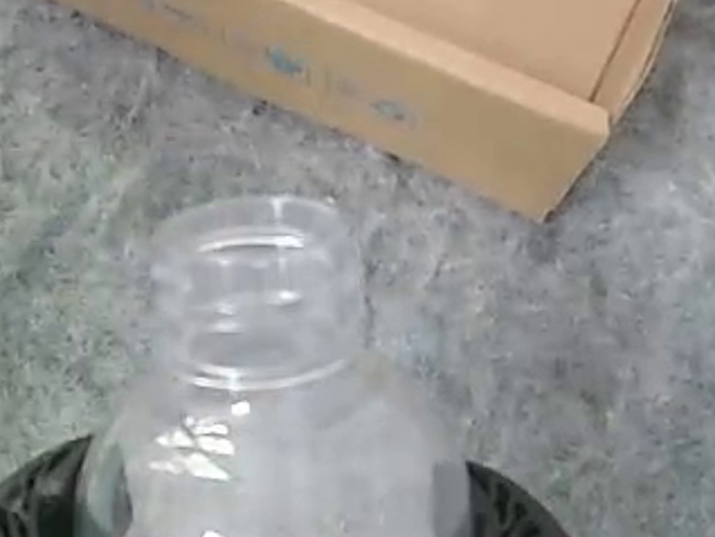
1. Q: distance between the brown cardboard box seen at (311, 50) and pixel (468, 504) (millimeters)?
112 mm.
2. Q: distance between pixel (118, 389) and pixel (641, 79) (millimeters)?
132 mm.
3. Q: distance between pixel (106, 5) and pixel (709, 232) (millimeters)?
147 mm.
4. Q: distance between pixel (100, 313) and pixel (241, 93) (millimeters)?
62 mm.
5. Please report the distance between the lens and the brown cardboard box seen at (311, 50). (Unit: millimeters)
205 mm.
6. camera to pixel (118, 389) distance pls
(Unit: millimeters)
221 mm.
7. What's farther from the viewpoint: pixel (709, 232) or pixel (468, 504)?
Pixel (709, 232).
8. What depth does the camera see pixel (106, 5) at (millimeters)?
229 mm.
